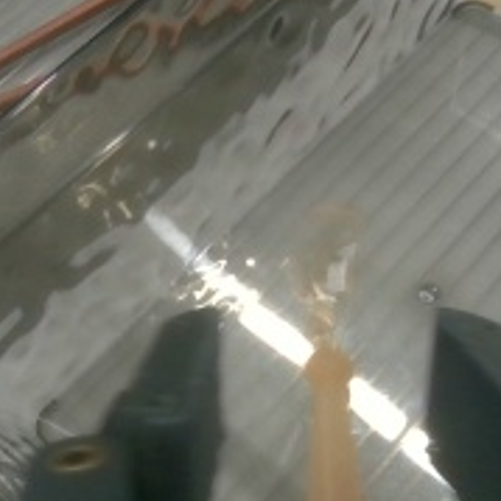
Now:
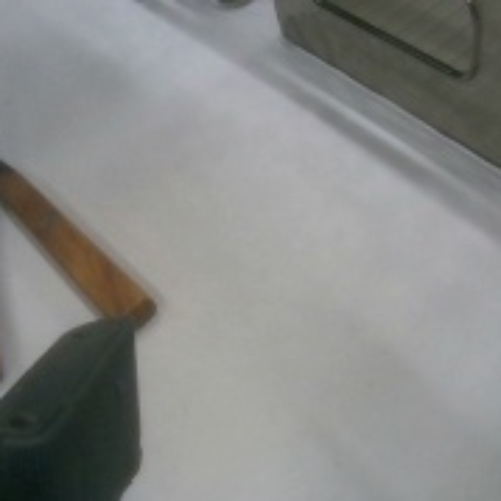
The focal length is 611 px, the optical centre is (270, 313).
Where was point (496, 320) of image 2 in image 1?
out of view
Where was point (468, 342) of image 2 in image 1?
out of view
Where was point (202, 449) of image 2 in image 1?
out of view
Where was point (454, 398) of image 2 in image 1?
out of view
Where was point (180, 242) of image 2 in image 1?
out of view
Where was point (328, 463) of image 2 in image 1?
out of view
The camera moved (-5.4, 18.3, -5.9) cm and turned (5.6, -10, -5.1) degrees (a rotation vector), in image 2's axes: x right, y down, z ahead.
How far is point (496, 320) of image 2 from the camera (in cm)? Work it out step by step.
Match in image 1: out of view, so can't triangulate
Depth by eye ~ 18.5 cm
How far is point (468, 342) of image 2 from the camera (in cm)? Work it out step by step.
Match in image 1: out of view, so can't triangulate
Depth by eye ~ 18.4 cm
